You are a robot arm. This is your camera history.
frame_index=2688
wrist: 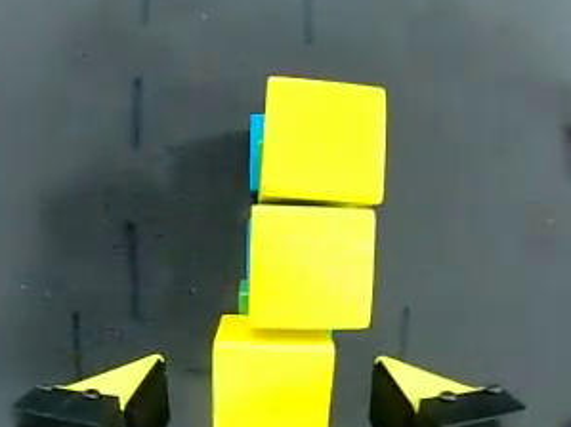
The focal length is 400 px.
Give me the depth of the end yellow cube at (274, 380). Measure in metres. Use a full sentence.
The camera is separated from the end yellow cube at (274, 380) by 0.094 meters.

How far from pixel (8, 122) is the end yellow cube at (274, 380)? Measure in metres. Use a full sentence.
The end yellow cube at (274, 380) and pixel (8, 122) are 0.189 meters apart.

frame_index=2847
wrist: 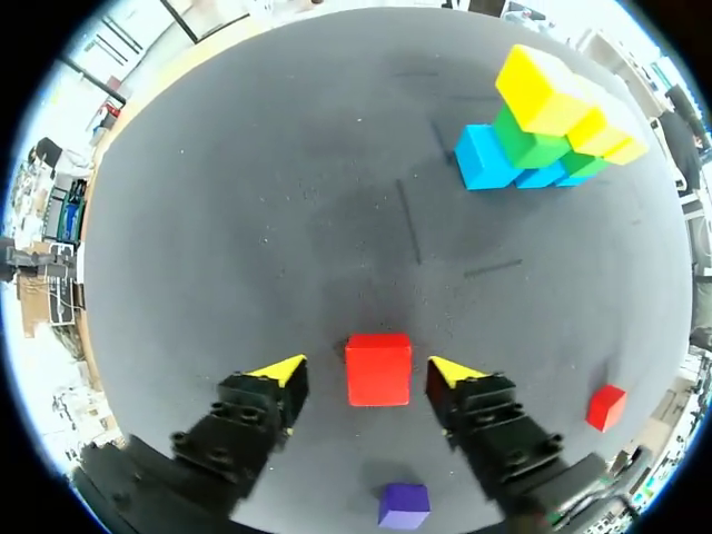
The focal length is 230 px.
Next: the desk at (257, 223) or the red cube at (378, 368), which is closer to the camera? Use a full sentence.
Looking at the desk at (257, 223) and the red cube at (378, 368), what sits nearer the lens is the red cube.

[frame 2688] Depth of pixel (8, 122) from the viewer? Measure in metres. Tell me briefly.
The z-distance from the camera to pixel (8, 122) is 0.175 meters.

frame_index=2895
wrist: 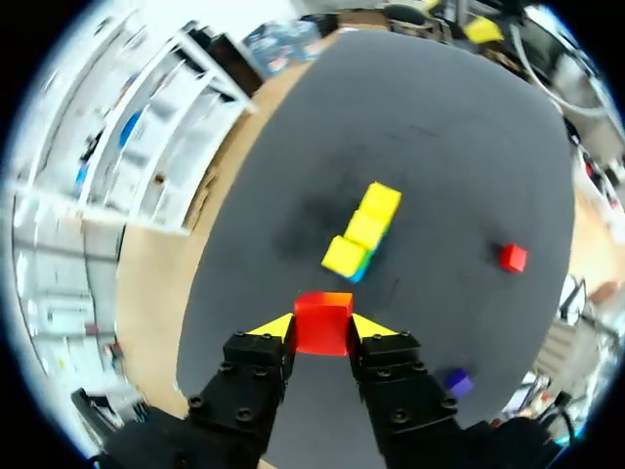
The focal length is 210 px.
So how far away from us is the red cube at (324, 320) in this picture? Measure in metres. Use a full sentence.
The camera is separated from the red cube at (324, 320) by 0.109 meters.

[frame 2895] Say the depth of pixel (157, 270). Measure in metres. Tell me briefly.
The camera sees pixel (157, 270) at a depth of 1.509 meters.

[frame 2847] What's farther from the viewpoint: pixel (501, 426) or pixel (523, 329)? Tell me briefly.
For pixel (501, 426) versus pixel (523, 329), the deeper object is pixel (523, 329).

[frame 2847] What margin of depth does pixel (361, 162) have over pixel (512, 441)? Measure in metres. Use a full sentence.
From the camera, pixel (361, 162) is more distant than pixel (512, 441) by 0.090 meters.

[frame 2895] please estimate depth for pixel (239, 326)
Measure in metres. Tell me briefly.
The z-distance from the camera to pixel (239, 326) is 0.324 meters.

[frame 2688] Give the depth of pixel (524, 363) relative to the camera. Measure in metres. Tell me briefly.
From the lens, pixel (524, 363) is about 0.193 meters away.

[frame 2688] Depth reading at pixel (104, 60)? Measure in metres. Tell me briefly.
The camera is separated from pixel (104, 60) by 0.179 meters.

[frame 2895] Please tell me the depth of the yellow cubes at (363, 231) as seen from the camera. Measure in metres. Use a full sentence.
The image puts the yellow cubes at (363, 231) at a depth of 0.198 meters.

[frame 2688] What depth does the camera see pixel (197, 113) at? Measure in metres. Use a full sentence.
Judging by eye, pixel (197, 113) is 0.182 meters from the camera.

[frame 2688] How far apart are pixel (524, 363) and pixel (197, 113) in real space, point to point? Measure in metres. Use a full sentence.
A string stretched from pixel (524, 363) to pixel (197, 113) would measure 0.226 meters.

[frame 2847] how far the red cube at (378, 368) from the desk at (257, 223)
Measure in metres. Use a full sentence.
In the real scene, the red cube at (378, 368) and the desk at (257, 223) are separated by 0.113 meters, point to point.

